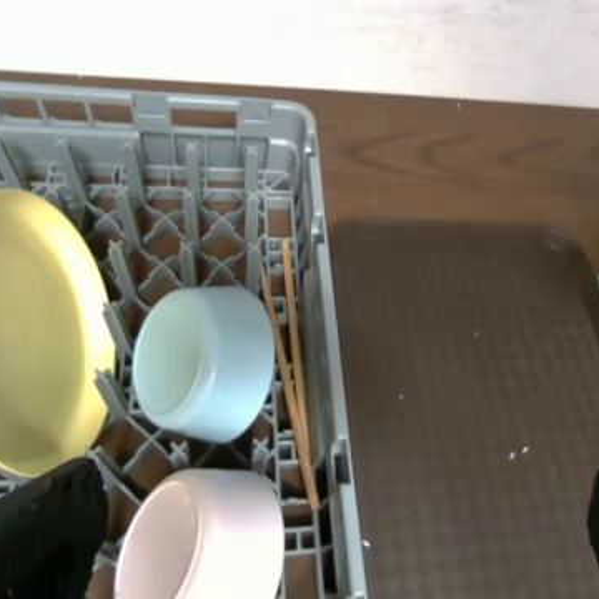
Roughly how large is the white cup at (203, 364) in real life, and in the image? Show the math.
Physical size ≈ 10.5 cm
Edge pixels: (196, 438), (211, 287)
Size in the image = √((211 - 196)² + (438 - 287)²) = 152 px
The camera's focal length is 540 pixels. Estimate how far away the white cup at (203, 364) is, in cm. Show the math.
Depth = focal length · physical size / size in the image = 540 · 10.5 / 152 = 37.3 cm
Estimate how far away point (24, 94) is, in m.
0.470
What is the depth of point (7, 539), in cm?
6.9
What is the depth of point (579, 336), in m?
0.556
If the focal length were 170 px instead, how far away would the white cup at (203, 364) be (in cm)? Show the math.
Depth = focal length · physical size / size in the image = 170 · 10.5 / 152 = 11.7 cm
